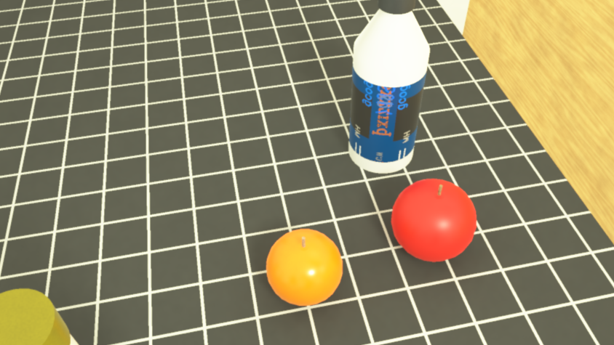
Prompt: Estimate how far from the lens the bottle near (x=388, y=83) is. (Unit: centimetres) No need to be exact.
Response: 48 centimeters

Prompt: Checking: how far is the spot at (x=340, y=80) from my camera right now? (Unit: centimetres) No need to be exact.
Response: 66 centimeters

Prompt: From this vantage point, how far off is the spot at (x=426, y=45)? (Unit: centimetres) No need to be exact.
Response: 48 centimeters

Prompt: Between the spot at (x=132, y=172) and the spot at (x=188, y=51), what's closest to the camera?
Response: the spot at (x=132, y=172)

Prompt: Is the distance from the camera to the spot at (x=48, y=78) greater than the distance to the spot at (x=395, y=121)?
Response: yes

Prompt: Is the spot at (x=234, y=30) more distant from the camera than 120 centimeters?
Response: no

